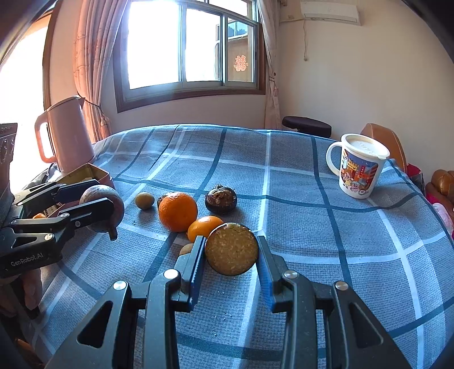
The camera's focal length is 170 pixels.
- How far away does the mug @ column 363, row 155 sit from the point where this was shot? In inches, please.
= 8.2
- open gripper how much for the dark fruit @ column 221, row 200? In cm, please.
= 4.3
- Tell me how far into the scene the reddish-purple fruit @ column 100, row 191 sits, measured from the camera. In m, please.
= 0.129
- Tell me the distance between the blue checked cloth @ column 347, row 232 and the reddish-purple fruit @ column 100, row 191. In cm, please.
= 29.6
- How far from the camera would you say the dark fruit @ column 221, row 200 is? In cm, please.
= 22.7
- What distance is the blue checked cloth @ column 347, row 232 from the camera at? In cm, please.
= 19.6
